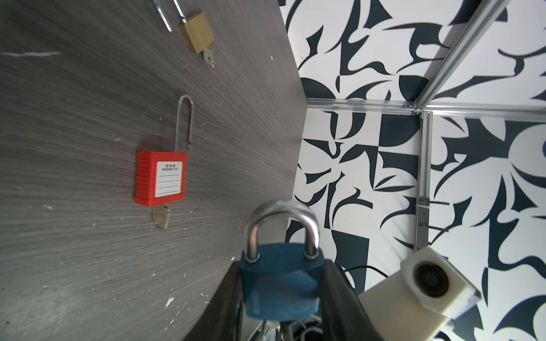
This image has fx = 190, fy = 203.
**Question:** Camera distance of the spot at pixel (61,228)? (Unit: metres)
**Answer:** Approximately 0.130m

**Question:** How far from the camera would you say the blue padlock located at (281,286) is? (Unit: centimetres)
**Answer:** Approximately 8.3cm

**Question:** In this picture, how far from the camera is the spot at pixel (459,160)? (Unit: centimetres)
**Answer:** Approximately 66.0cm

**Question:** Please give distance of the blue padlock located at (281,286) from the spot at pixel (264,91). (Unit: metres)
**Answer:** Approximately 0.370m

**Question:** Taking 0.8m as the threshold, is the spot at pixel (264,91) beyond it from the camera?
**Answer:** No

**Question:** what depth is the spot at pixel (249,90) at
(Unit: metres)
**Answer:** Approximately 0.343m

